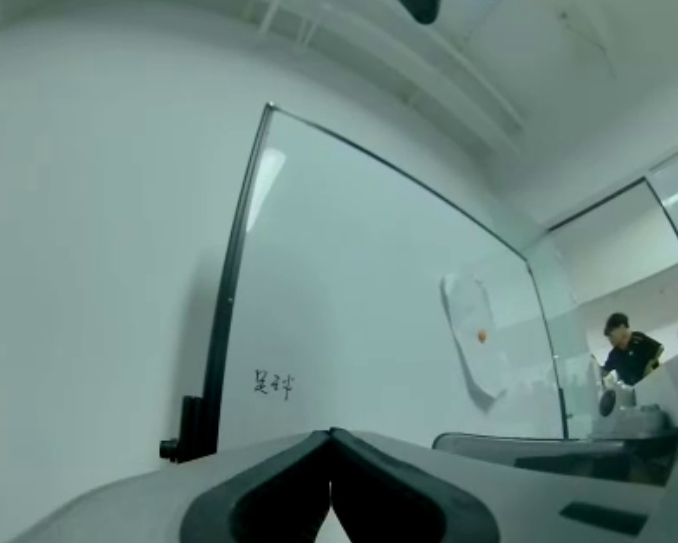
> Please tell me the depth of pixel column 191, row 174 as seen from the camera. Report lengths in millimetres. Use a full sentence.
From the lens, pixel column 191, row 174 is about 340 millimetres away.
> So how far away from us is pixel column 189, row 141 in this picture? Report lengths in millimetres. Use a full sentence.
Pixel column 189, row 141 lies at roughly 786 millimetres from the camera.
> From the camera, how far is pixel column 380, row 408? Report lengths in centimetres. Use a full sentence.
In camera coordinates, pixel column 380, row 408 has a depth of 34.2 centimetres.
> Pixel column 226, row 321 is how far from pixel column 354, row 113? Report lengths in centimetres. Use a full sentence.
distance from pixel column 354, row 113 to pixel column 226, row 321 is roughly 160.3 centimetres
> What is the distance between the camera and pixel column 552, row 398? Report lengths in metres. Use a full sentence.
Relative to the camera, pixel column 552, row 398 sits at a depth of 0.729 metres.
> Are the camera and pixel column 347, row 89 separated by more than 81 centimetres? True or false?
True
